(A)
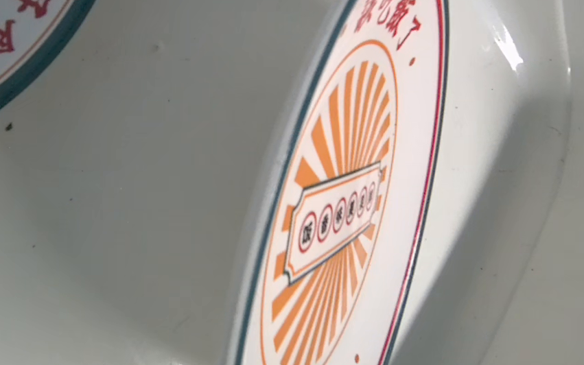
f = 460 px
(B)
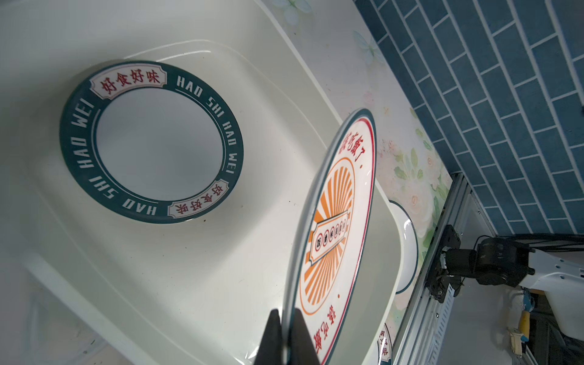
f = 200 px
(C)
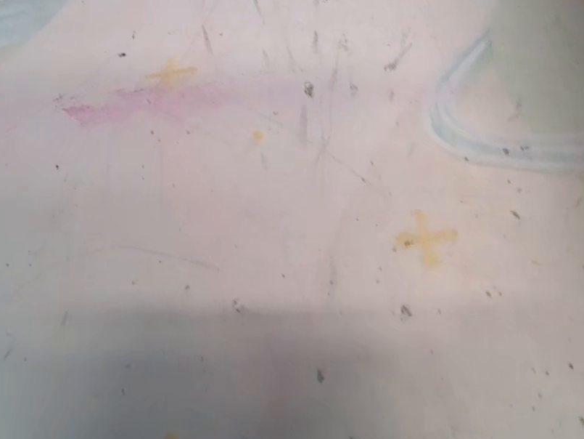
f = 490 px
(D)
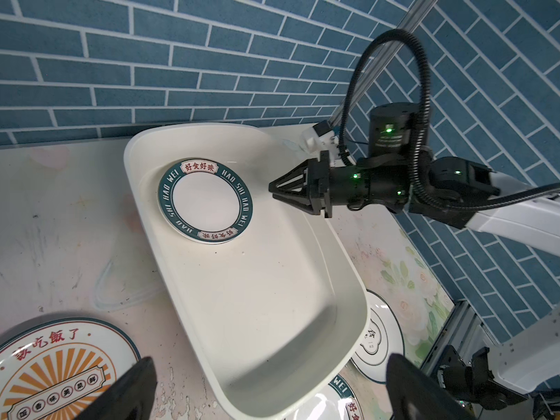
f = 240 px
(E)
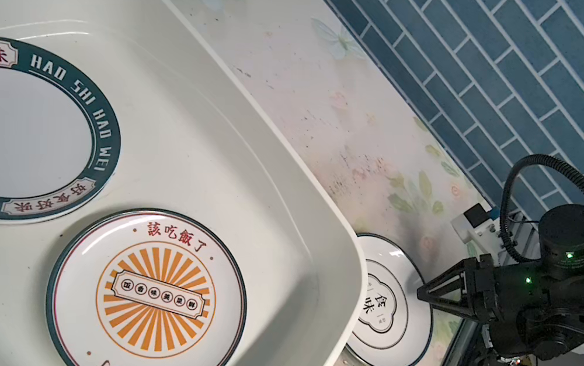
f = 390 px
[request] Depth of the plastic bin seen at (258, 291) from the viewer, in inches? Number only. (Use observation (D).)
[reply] 17.1
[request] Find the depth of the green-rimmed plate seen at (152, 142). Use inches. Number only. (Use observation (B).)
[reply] 9.5
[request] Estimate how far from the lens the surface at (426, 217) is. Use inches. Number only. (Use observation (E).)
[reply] 25.7
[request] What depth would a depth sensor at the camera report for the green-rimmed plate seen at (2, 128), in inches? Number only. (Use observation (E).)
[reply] 15.4
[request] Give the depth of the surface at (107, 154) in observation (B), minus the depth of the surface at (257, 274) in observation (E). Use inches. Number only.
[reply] -9.2
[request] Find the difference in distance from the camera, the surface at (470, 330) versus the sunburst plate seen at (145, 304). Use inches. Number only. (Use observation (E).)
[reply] 7.8
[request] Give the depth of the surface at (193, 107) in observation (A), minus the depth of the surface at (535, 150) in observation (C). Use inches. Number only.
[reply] -1.9
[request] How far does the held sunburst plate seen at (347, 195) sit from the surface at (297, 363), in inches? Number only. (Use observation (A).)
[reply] 1.8
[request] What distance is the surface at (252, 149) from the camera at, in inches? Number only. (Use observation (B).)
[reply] 12.4
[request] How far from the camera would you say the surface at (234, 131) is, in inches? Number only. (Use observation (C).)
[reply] 8.5
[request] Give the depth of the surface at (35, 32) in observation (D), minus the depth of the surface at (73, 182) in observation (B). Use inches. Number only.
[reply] 4.0
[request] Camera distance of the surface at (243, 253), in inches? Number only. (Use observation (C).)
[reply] 7.4
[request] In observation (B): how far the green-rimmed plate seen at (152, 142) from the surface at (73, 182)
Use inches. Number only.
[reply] 3.2
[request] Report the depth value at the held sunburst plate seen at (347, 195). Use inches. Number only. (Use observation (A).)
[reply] 5.6
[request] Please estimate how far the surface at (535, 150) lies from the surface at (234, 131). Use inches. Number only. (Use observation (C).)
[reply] 5.2
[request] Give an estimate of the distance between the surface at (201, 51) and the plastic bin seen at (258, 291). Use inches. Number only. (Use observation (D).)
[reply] 17.0
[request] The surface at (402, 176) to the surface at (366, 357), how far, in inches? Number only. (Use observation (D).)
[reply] 14.5
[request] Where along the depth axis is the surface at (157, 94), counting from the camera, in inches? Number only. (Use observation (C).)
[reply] 8.9
